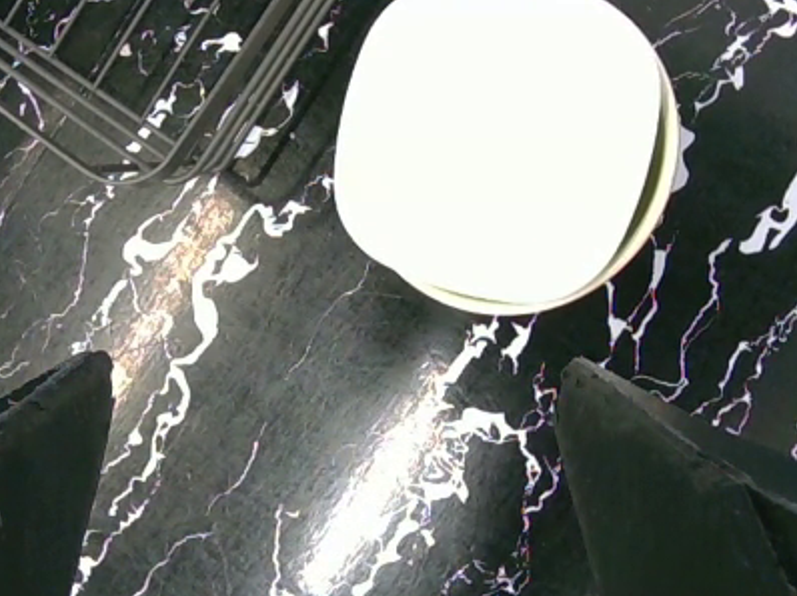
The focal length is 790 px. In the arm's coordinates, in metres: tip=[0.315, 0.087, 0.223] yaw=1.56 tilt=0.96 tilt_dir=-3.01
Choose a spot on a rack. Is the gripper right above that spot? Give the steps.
Rack: pixel (135, 35)
Where the gripper would land: (425, 351)
Gap right in the picture ≈ -0.142 m
Gap up in the picture ≈ 0.158 m
Picture right, in the arm's axes = (cos(yaw), sin(yaw)) = (cos(1.56), sin(1.56)) = (0.011, 1.000)
Picture up, in the arm's axes = (-sin(yaw), cos(yaw)) = (-1.000, 0.011)
Move = gap right × picture right + gap up × picture up = -0.142 × (0.011, 1.000) + 0.158 × (-1.000, 0.011) = (-0.160, -0.140) m
Target = tip + move = (0.315, 0.087) + (-0.160, -0.140) = (0.155, -0.053) m
Length of the move = √((-0.160)² + (-0.140)²) = 0.213 m
Lined up (within 0.02 m)? 0.213 ≥ 0.02, so no
